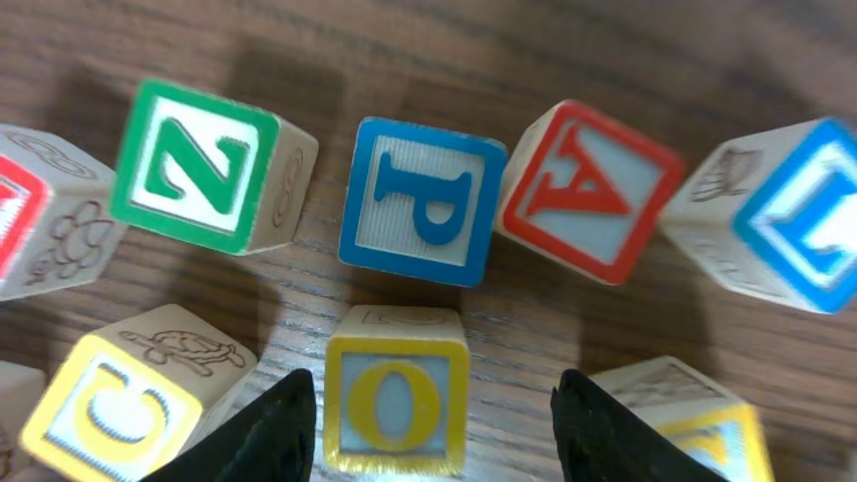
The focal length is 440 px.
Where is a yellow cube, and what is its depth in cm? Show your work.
Pixel: (397, 370)
Opposite edges: (326, 387), (467, 392)
Size in the image = sqrt((467 - 326)^2 + (392 - 387)^2) = 141 px
True size ≈ 2.9 cm
Depth = focal length * true size / size in the image = 440 * 2.9 / 141 = 9.0 cm
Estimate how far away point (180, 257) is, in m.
0.119
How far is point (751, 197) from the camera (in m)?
0.089
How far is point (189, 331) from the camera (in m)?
0.110
